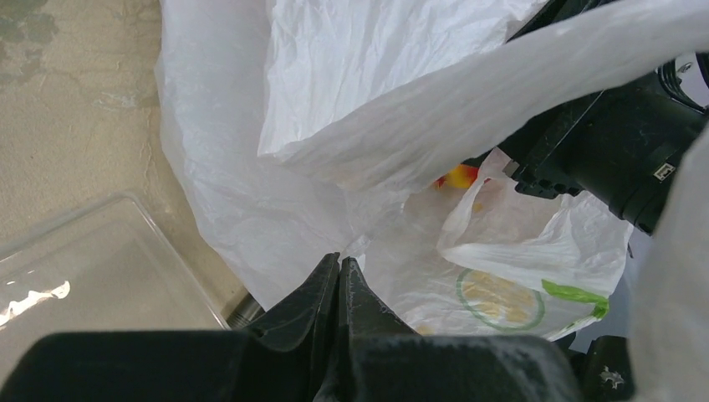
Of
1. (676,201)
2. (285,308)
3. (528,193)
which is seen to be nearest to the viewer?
(285,308)

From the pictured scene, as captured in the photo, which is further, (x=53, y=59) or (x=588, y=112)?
(x=53, y=59)

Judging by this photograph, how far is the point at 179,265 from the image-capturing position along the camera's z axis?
9.61 inches

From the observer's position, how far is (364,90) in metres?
0.220

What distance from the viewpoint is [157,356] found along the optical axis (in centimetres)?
3.1

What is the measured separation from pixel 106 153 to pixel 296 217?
5.04 inches

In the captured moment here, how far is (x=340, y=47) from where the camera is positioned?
0.223 metres

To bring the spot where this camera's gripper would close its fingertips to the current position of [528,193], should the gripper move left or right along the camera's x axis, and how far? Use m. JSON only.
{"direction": "right", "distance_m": 0.100}

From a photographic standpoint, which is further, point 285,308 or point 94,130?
point 94,130

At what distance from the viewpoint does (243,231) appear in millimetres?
236

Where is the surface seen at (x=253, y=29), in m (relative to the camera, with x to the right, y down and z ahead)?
(-0.074, -0.121, 0.247)

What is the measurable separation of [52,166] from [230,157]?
0.336 ft

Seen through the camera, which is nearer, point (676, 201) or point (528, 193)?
point (676, 201)

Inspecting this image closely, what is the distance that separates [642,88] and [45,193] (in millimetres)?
326

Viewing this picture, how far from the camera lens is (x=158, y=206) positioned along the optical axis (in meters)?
0.241

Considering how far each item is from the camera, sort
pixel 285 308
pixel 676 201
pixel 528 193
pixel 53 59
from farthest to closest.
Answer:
pixel 53 59, pixel 528 193, pixel 676 201, pixel 285 308

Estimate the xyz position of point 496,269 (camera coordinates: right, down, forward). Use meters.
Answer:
(0.097, 0.046, 0.254)

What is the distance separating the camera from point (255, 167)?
0.789 feet

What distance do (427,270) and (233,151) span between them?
0.537ft

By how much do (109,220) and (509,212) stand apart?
0.895 feet

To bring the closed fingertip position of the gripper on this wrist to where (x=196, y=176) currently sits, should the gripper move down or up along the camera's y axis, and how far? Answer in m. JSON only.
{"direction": "up", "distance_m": 0.042}

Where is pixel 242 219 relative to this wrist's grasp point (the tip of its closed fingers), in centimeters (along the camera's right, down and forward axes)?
(-7.0, -1.4, 8.8)

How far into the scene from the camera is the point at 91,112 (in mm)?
226

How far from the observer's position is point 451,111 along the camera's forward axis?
0.487 ft

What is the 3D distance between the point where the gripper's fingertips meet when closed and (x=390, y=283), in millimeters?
127

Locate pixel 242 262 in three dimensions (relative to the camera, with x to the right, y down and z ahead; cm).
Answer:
(-7.6, 3.8, 23.4)

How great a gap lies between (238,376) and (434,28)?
229 millimetres
